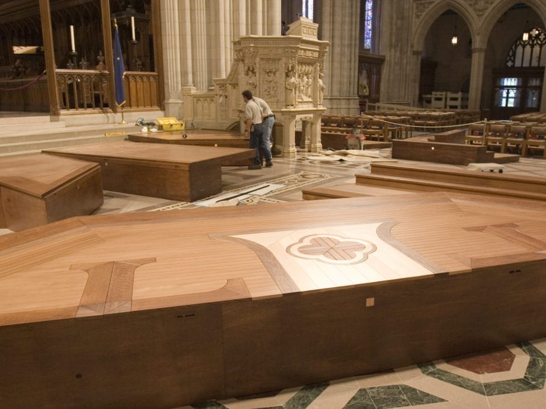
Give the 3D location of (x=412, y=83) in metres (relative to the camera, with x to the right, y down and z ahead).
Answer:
(6.99, -6.08, 22.94)

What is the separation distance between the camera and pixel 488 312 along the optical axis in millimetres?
2462

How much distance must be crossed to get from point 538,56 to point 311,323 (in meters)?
27.4

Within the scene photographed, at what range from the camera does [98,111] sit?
10.4 meters

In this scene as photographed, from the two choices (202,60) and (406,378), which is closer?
(406,378)

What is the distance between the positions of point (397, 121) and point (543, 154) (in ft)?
12.8

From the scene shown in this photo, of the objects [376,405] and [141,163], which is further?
[141,163]

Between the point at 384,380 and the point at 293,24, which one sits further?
the point at 293,24

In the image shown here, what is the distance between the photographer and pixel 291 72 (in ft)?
31.1

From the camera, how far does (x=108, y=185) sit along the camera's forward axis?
6.85 meters

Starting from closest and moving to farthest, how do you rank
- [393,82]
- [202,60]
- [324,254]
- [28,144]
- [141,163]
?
[324,254] < [141,163] < [28,144] < [202,60] < [393,82]

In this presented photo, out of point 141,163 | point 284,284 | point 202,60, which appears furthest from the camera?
point 202,60

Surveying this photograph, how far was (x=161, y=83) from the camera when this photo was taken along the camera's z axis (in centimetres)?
1172

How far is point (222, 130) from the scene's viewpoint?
35.2 ft

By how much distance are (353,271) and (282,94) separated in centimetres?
769

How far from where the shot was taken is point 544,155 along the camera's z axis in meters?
10.3

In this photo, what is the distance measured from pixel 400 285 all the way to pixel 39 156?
6.10 meters

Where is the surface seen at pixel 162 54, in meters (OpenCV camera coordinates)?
(-2.78, -3.77, 11.61)

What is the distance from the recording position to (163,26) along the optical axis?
1122cm

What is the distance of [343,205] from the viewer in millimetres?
3602

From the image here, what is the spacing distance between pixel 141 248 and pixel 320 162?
7.07 meters

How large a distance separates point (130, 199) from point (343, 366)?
4734 mm

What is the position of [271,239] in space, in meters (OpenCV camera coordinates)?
(-0.01, 0.21, 2.74)
